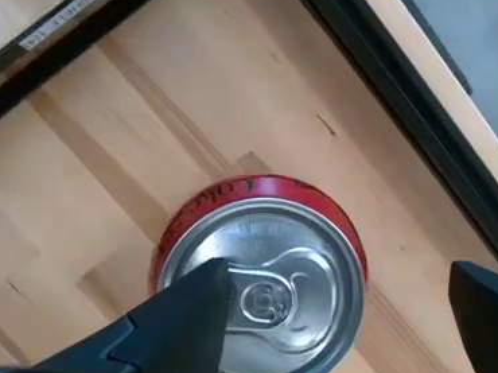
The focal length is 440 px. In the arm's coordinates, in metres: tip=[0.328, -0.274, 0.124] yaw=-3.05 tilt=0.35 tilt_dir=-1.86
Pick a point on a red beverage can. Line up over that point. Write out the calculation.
Red beverage can: pixel (260, 303)
Going straight down, the gripper lands at: (345, 273)
Error right in the image ≈ -0.022 m
Error up in the image ≈ -0.007 m
Image right, in the arm's axes = (cos(yaw), sin(yaw)) = (cos(-3.05), sin(-3.05)) = (-0.996, -0.091)
Image up, in the arm's axes = (-sin(yaw), cos(yaw)) = (0.091, -0.996)
Move = error right × image right + error up × image up = -0.022 × (-0.996, -0.091) + (-0.007) × (0.091, -0.996) = (0.021, 0.009) m
Goal = tip + move = (0.328, -0.274) + (0.021, 0.009) = (0.349, -0.265) m
Distance to move = √(0.021² + 0.009²) = 0.023 m
Lined up to begin with (within 0.02 m)? 0.023 ≥ 0.02, so no
